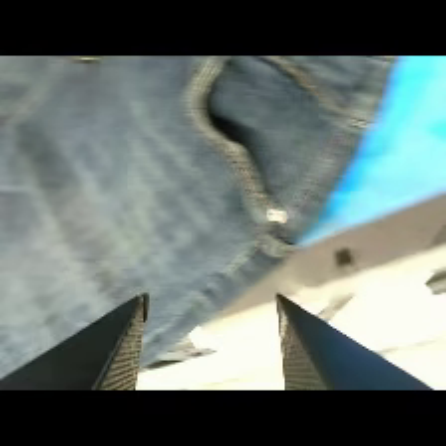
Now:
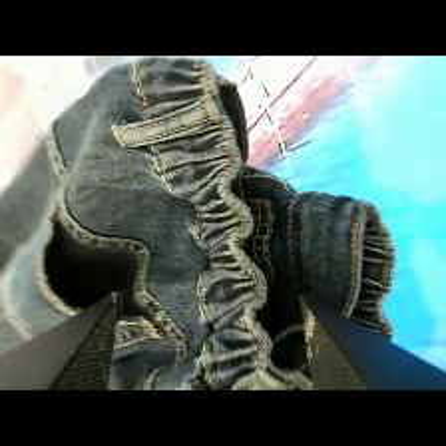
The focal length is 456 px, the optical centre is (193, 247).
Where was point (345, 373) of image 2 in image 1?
on the gripper
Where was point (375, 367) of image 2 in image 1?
on the gripper
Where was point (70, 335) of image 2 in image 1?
on the gripper
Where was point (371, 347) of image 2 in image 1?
on the gripper
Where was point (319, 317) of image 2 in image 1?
on the gripper
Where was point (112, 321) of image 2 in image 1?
on the gripper
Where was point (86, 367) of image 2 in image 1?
on the gripper
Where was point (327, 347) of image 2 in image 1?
on the gripper
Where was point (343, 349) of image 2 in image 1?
on the gripper
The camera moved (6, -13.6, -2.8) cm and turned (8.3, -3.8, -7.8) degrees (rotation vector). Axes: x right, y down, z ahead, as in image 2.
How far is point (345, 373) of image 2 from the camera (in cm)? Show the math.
In image 1: it moves with the camera, so can't triangulate
Depth: about 12.5 cm
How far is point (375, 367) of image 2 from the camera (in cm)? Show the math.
In image 1: it moves with the camera, so can't triangulate
Depth: about 11.1 cm
